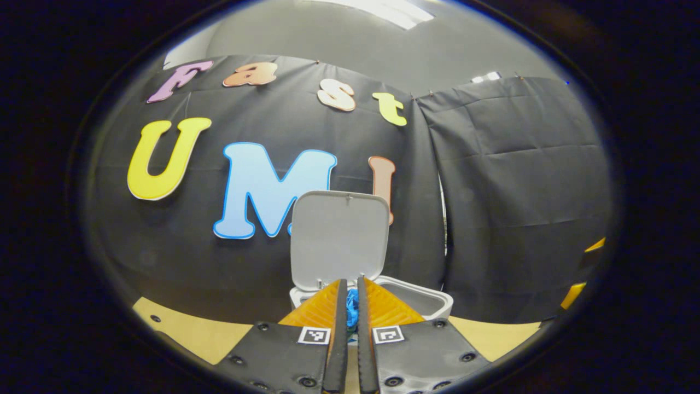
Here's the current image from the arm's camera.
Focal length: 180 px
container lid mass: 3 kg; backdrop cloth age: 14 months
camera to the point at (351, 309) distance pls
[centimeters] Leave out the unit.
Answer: 10
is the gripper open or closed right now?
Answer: it's nearly closed, with just a narrow gap between the fingers.
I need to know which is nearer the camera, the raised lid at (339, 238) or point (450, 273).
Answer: raised lid at (339, 238)
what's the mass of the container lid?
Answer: the container lid's mass is 3 kg.
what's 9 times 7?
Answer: 63
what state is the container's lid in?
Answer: open, standing upright
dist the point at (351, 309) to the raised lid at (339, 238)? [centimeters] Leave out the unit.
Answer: 21
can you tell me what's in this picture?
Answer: a fisheye view of a gripper with orange and black fingers in front of a pale lidded container, with black cloth behind it covered in colorful letters spelling "fast umi".
